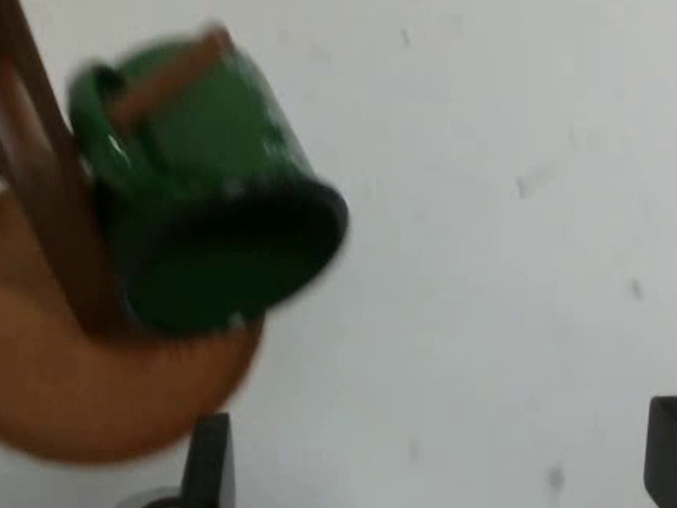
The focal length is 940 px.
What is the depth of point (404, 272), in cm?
45.3
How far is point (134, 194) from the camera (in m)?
0.31
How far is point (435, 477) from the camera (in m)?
0.41
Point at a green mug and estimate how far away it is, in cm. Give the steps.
Position in the image: (185, 212)
Edge pixels: (99, 212), (302, 156)
Span in the image = √((302 - 99)² + (212 - 156)²) = 211 px
Actual span ≈ 7.6 cm
Depth = focal length × actual span / span in the image = 940 × 7.6 / 211 = 33.9 cm
